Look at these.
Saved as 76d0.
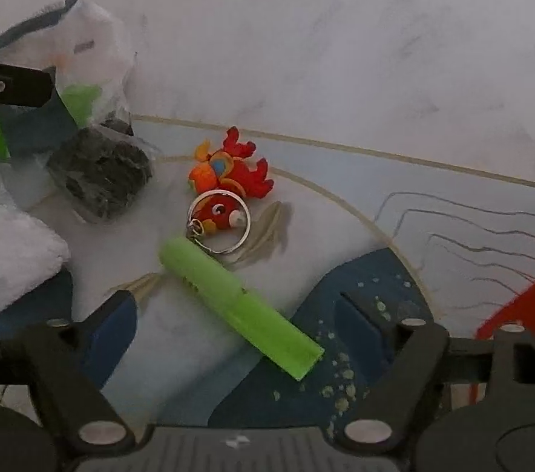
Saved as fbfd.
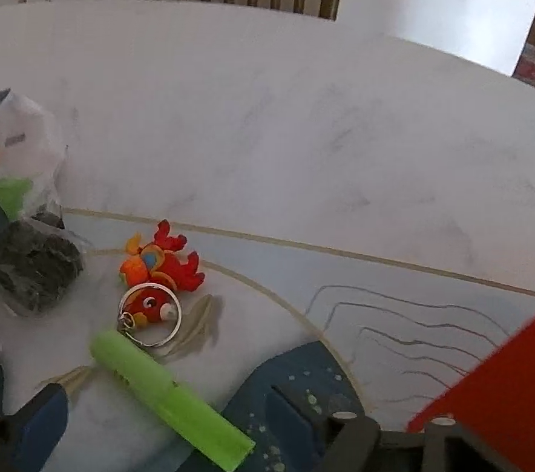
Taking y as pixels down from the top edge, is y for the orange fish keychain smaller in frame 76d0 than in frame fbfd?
yes
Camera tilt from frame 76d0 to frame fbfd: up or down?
up
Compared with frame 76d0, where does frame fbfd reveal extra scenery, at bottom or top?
top
